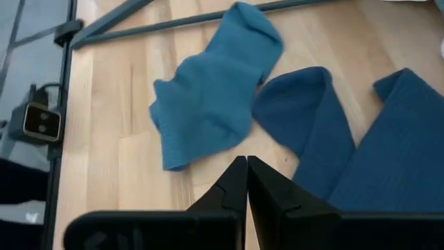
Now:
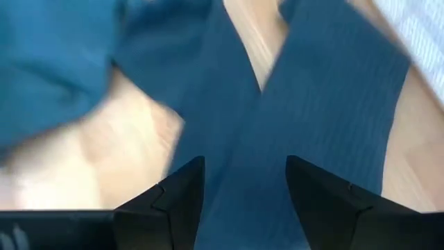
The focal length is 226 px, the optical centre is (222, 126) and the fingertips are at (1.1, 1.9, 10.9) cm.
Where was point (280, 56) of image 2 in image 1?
[373, 124]
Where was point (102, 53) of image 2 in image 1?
[247, 109]
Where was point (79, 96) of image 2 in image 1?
[231, 135]
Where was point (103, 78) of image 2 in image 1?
[246, 124]
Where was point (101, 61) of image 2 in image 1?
[247, 115]
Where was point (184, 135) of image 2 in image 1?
[299, 171]
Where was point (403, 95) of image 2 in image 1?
out of view
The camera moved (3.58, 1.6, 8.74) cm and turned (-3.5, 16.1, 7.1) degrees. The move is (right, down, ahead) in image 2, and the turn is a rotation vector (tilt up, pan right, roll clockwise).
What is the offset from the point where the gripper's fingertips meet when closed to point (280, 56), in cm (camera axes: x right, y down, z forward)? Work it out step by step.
Match in image 1: (373, 124)
Lens distortion: small
Corrected for the turn = (373, 124) rotated by (3.5, -16.1, -7.1) degrees = (292, 99)
Disparity in y = 99 - 56 = 43 px
Pixels from centre = 99 - 126 = -27 px
Depth = (focal length × move down - pixels from centre × move ahead) / disparity = (226 × 1.6 - (-27) × 8.74) / 43 = (361.6 - (-235.98)) / 43 = 597.58 / 43 = 13.9 cm
Right of the camera = (x - centre x) × depth / focal length = (280 - 222) × 13.9 / 226 = 3.6 cm
Down from the camera = (y - centre y) × depth / focal length = (56 - 126) × 13.9 / 226 = -4.3 cm
From the fingertips = (right, down, depth) - fingertips = (3.6, -4.3, 13.9) - (1.1, 1.9, 10.9) = (2.5, -6.2, 3.0) cm
Would closing now pinch that exact spot? no
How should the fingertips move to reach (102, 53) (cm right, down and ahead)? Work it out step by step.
Match in image 1: (247, 109)
Lens distortion: small
Corrected for the turn = (247, 109) rotated by (3.5, -16.1, -7.1) degrees = (180, 96)
Disparity in x = 180 - 102 = 78 px
Pixels from centre = 180 - 222 = -42 px
Depth = (focal length × move right - pixels from centre × move ahead) / disparity = (226 × 3.58 - (-42) × 8.74) / 78 = (809.08 - (-367.08)) / 78 = 1176.16 / 78 = 15.1 cm
Right of the camera = (x - centre x) × depth / focal length = (102 - 222) × 15.1 / 226 = -8.0 cm
Down from the camera = (y - centre y) × depth / focal length = (53 - 126) × 15.1 / 226 = -4.9 cm
From the fingertips = (right, down, depth) - fingertips = (-8.0, -4.9, 15.1) - (1.1, 1.9, 10.9) = (-9.1, -6.8, 4.2) cm
Would closing now pinch that exact spot? no
